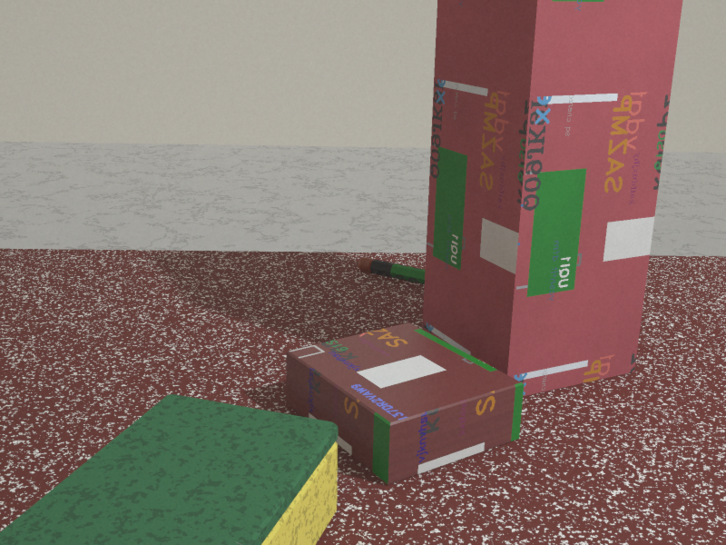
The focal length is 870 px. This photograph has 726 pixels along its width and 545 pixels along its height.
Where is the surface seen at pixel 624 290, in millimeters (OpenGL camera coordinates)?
(127, -9, -420)

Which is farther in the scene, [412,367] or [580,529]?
[412,367]

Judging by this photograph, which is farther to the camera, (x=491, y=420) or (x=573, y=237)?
(x=573, y=237)

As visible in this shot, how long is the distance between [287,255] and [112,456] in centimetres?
34.5

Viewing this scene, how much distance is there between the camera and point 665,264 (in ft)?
2.026

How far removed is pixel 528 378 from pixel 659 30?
167 mm

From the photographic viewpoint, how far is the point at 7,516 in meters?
0.312

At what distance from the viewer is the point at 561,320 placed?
0.407 m

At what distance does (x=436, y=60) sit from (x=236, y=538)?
0.871 ft

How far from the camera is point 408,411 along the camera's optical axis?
0.337 meters

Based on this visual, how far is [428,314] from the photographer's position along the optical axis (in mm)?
463

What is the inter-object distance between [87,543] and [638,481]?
21.2cm

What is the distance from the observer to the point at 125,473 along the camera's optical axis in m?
0.272

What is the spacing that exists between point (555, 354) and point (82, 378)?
22.9 cm

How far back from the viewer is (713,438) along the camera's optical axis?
37.8 cm

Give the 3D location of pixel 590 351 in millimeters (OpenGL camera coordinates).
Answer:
(111, -38, -422)

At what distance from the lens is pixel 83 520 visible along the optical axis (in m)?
0.249

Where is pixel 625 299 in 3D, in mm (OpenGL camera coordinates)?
(128, -13, -422)

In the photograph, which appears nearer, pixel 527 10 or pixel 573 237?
pixel 527 10

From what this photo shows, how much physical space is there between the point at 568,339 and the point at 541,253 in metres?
0.050

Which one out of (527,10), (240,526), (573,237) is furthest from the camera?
(573,237)

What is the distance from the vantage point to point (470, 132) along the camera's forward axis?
40.6 centimetres

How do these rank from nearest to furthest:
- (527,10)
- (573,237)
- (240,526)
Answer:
(240,526) < (527,10) < (573,237)
